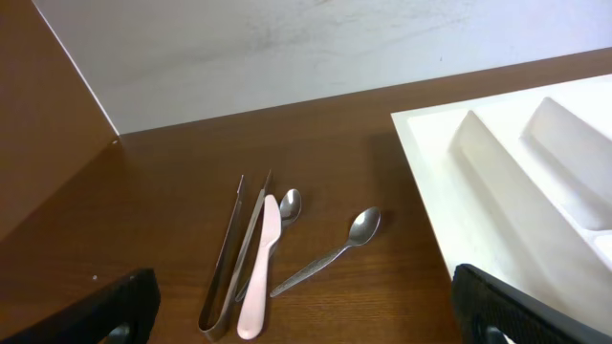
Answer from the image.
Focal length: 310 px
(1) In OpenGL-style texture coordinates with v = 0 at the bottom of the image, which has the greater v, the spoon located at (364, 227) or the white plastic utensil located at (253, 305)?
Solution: the spoon
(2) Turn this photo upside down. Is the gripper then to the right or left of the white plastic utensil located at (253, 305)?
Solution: left
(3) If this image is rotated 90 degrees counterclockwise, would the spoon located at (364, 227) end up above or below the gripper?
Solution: above
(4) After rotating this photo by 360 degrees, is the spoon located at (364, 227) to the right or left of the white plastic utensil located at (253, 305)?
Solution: right
